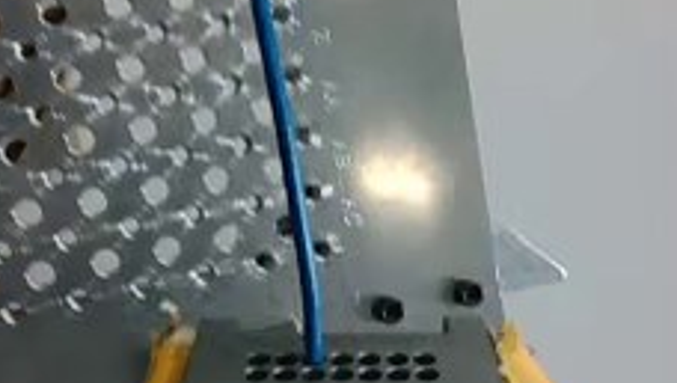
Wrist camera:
**Looking at this photo, what's the depth of pixel 675,363? No need to be exact.**
37 centimetres

**Looking at this photo, what's the depth of pixel 625,348? No need to be exact.**
36 centimetres

**Looking at this photo, what's the depth of pixel 426,265? No need to be exact.**
31 centimetres

**Looking at this photo, what's the depth of pixel 648,322? No need to be exact.**
36 centimetres

**Looking at this photo, what's the depth of pixel 351,292? No need to be exact.**
30 centimetres

**Looking at this photo, what's the depth of pixel 657,57? No need to be exact.**
36 centimetres

**What's the camera's distance to pixel 144,143? No need to be exact.**
28 centimetres

